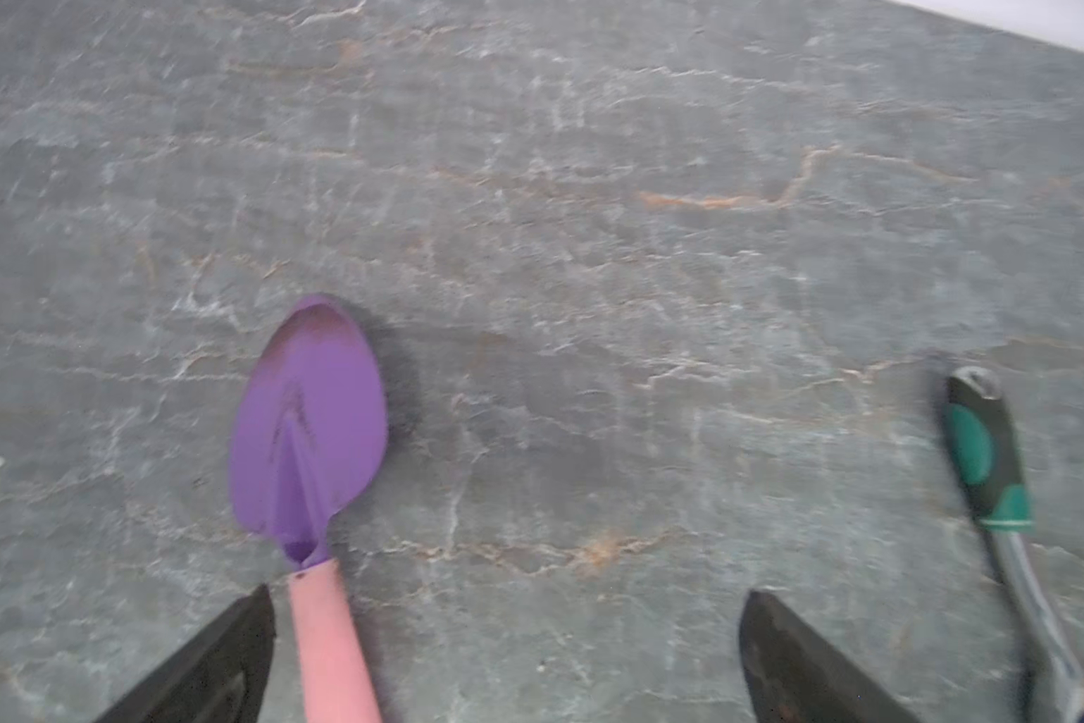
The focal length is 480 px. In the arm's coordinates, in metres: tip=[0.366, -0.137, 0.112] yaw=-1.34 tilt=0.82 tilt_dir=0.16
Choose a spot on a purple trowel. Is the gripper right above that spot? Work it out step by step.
Purple trowel: at (310, 422)
Going straight down, the gripper lands at: (473, 583)
Gap right in the image ≈ -0.064 m
Gap up in the image ≈ 0.055 m
Image right, in the arm's axes = (cos(yaw), sin(yaw)) = (cos(-1.34), sin(-1.34)) = (0.229, -0.973)
Image up, in the arm's axes = (-sin(yaw), cos(yaw)) = (0.973, 0.229)
Move = gap right · image right + gap up · image up = -0.064 · (0.229, -0.973) + 0.055 · (0.973, 0.229) = (0.039, 0.075) m
New position = tip + move = (0.366, -0.137) + (0.039, 0.075) = (0.405, -0.062) m
Distance to move = √(0.039² + 0.075²) = 0.085 m
Lined up (within 0.02 m)? 0.085 ≥ 0.02, so no
